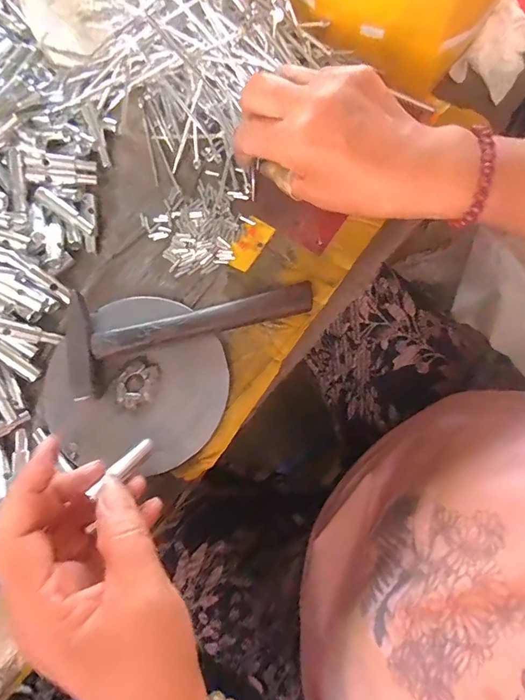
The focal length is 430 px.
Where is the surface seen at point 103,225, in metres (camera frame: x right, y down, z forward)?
(-0.128, -0.101, 0.349)

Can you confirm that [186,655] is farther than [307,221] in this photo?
No

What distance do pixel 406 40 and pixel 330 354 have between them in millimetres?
297

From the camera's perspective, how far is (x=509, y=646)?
0.696 ft

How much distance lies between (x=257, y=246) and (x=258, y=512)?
0.939ft

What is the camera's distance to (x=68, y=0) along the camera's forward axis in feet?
1.32

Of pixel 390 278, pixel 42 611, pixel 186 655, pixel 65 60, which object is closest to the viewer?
pixel 42 611

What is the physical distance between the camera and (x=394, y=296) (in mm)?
470

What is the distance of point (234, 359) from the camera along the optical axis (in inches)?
12.52

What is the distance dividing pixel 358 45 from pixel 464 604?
411mm

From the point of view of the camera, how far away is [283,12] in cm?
31.7

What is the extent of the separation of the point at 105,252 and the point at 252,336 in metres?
0.14

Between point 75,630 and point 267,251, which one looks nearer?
point 75,630

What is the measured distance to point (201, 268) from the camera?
334mm

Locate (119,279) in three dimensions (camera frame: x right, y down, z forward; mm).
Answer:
(-111, -56, 336)

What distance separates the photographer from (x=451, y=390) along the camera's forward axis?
0.46m

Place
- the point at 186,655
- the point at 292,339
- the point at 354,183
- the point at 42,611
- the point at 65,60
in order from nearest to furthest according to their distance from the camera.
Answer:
the point at 42,611
the point at 186,655
the point at 354,183
the point at 292,339
the point at 65,60

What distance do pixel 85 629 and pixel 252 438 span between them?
0.66 meters

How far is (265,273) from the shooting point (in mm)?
333

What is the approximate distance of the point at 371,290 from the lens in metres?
0.46

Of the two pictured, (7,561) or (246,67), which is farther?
(246,67)

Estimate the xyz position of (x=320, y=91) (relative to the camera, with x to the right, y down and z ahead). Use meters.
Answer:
(0.036, -0.159, 0.259)

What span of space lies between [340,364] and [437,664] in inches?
11.69
